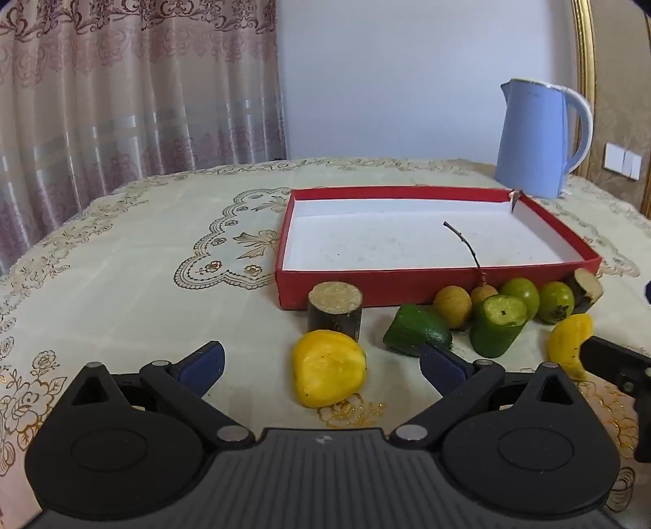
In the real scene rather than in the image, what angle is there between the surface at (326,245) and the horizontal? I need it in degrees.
1 degree
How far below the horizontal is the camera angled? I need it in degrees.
31 degrees
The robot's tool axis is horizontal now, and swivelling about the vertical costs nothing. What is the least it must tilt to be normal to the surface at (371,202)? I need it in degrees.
18 degrees
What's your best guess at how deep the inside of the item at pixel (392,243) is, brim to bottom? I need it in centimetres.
3 centimetres
